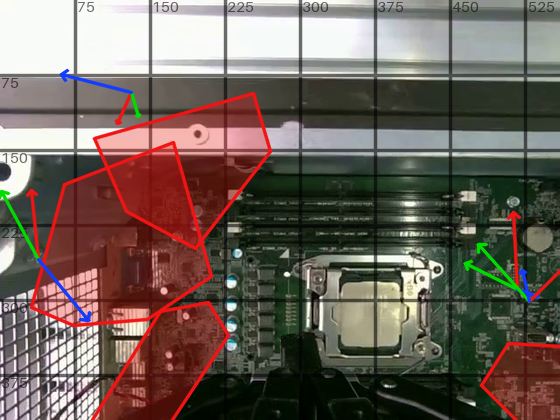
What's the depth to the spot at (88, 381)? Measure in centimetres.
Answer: 18.7 cm
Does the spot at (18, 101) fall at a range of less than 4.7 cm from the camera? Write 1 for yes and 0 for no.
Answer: 0
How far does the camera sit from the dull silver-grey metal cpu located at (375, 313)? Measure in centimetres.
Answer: 22.7 cm
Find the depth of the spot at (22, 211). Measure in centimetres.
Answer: 10.3 cm
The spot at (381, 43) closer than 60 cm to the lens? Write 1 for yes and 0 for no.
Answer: 1
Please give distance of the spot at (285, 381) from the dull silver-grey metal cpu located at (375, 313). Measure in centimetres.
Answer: 13.9 cm
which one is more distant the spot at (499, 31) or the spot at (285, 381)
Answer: the spot at (499, 31)
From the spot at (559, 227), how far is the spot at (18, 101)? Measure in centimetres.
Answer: 29.8 cm
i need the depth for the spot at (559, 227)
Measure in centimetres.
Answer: 23.4 cm
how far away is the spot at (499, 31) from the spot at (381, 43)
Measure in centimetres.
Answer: 8.9 cm
